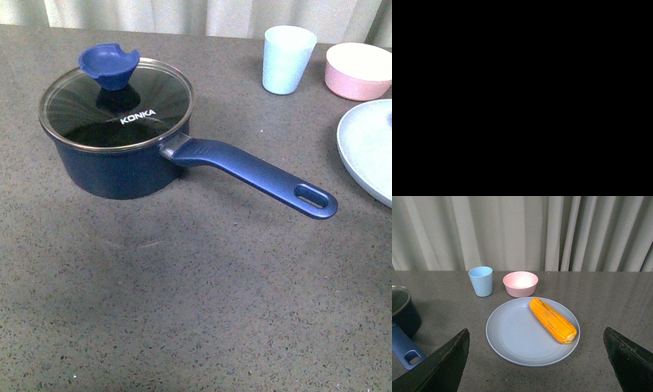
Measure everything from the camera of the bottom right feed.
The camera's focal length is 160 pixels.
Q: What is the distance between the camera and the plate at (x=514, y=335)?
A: Estimated at 15.7 inches.
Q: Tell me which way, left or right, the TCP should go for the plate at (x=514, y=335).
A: It's left for the plate at (x=514, y=335).
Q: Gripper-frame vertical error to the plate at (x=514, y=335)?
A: Move 8.5 inches down.
